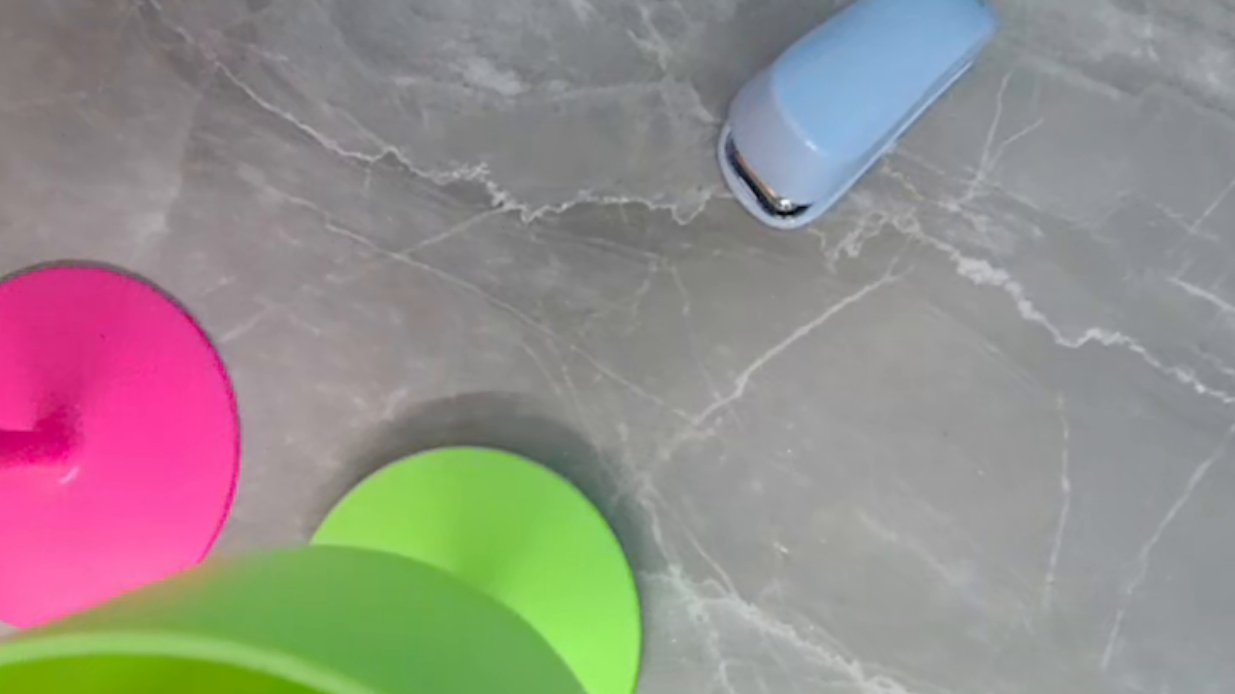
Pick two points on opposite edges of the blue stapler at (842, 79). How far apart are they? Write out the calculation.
Actual size ≈ 2.6 cm
Edges: (802, 39), (899, 136)
Size in pixels = √((899 − 802)² + (136 − 39)²) = 137 px
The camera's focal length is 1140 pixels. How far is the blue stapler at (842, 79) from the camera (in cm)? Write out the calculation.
Depth = focal length × actual size ÷ size in pixels = 1140 × 2.6 ÷ 137 = 21.6 cm
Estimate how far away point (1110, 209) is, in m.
0.255
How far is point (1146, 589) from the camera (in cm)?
25.1
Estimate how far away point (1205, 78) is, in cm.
25.6
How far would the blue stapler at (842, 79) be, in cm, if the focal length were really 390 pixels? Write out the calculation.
Depth = focal length × actual size ÷ size in pixels = 390 × 2.6 ÷ 137 = 7.4 cm
